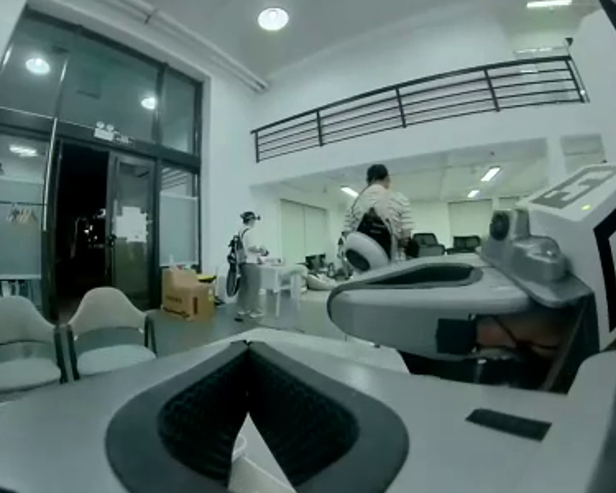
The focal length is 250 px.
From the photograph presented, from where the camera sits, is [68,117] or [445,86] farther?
[445,86]

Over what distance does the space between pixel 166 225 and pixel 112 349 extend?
3.151 meters

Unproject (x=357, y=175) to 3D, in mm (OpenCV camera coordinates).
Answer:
(1064, -1474, 5171)

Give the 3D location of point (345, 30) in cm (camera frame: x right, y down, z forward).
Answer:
(111.2, -473.9, 451.1)

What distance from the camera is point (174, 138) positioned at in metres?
3.994

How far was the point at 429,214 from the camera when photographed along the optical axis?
818.5 centimetres

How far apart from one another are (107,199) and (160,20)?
3.316 meters

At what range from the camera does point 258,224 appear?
5804 millimetres

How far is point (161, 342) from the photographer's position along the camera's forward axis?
2560 millimetres

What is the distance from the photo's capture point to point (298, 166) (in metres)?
5.066

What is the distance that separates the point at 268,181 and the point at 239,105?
6.451 ft

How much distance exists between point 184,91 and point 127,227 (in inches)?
122.94

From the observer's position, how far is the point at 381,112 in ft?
14.230

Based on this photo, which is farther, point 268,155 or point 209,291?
point 268,155

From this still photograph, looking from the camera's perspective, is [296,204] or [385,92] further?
[296,204]

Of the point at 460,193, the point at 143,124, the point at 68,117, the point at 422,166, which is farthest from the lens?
the point at 460,193

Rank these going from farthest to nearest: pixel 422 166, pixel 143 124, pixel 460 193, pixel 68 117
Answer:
pixel 460 193, pixel 422 166, pixel 143 124, pixel 68 117

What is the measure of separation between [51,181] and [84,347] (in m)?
2.253

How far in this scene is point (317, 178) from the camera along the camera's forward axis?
5.368 metres

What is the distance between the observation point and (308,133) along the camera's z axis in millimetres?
4971

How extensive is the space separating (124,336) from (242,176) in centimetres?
401.1

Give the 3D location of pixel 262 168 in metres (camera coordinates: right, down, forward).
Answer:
(-1.011, -1.796, 5.447)

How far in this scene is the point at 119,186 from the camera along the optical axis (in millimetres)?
3072
